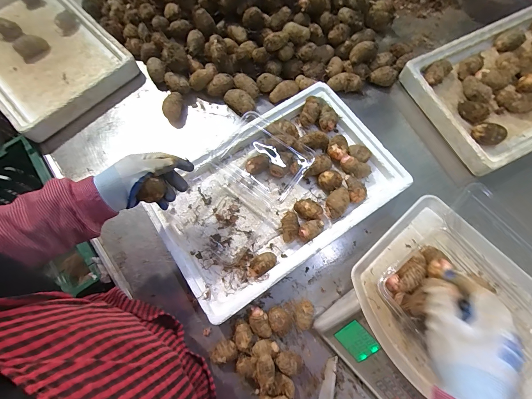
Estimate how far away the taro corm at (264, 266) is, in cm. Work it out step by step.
Edges: (248, 274), (275, 255)
Real size ≈ 6.1 cm
Size in the image = sqrt((275 - 248)^2 + (274 - 255)^2) = 33 px
Focal length ≈ 270 px
Depth = focal length * real size / size in the image = 270 * 6.1 / 33 = 49.9 cm
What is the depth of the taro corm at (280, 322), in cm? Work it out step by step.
Edges: (280, 305), (280, 336)
Real size ≈ 5.4 cm
Size in the image = 336 - 305 = 31 px
Depth = focal length * real size / size in the image = 270 * 5.4 / 31 = 47.0 cm
